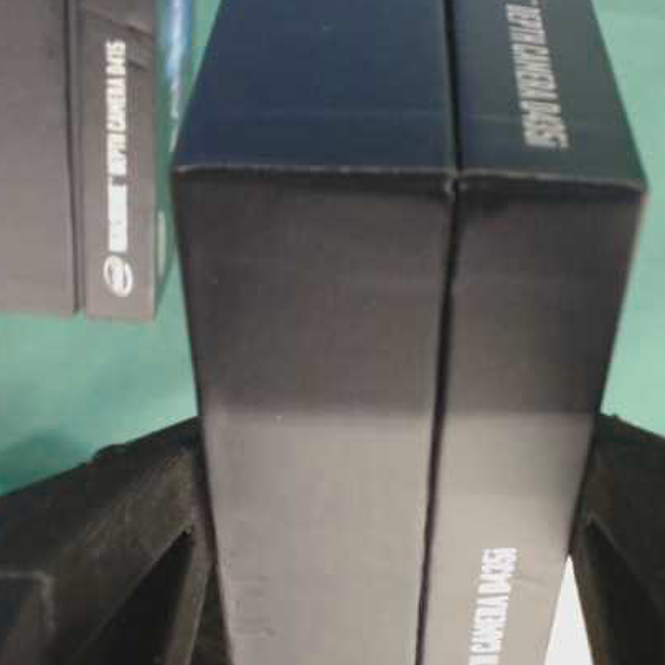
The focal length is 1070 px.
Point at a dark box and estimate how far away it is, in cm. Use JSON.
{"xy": [411, 183], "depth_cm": 10.5}
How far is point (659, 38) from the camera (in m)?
0.37
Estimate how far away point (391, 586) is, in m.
0.15
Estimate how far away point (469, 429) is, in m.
0.13
